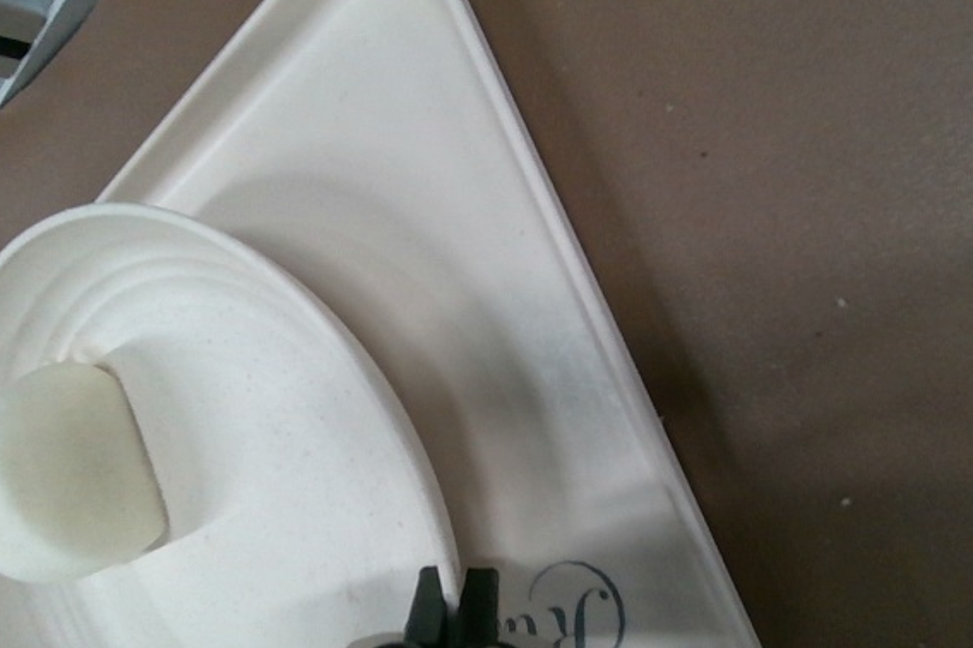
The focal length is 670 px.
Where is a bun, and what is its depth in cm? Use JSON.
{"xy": [62, 474], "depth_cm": 18.5}
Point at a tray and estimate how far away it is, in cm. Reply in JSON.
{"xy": [501, 342], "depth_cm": 16.0}
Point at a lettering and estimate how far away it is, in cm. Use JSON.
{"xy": [567, 609], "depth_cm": 16.1}
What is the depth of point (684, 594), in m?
0.145
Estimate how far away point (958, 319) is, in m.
0.114
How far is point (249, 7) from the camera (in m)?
0.196
